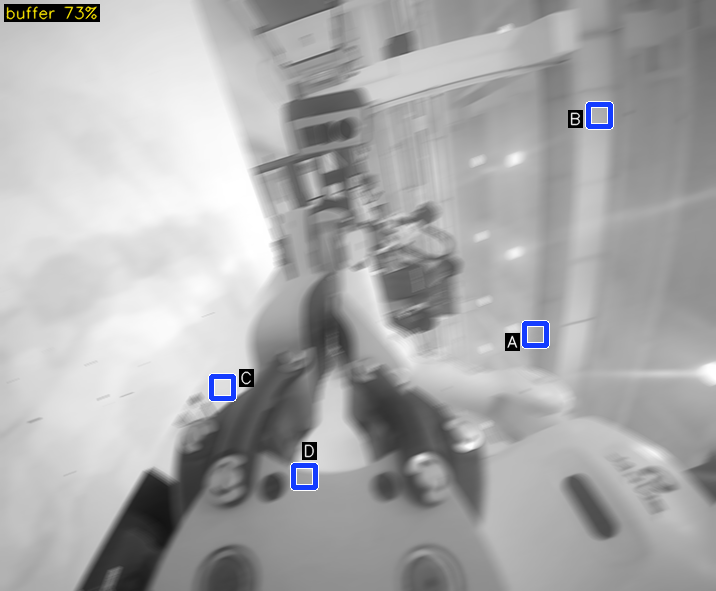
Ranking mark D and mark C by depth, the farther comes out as mark C.
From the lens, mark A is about 4.46 m away.
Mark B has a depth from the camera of 2.54 m.
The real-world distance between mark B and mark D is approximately 4.20 m.
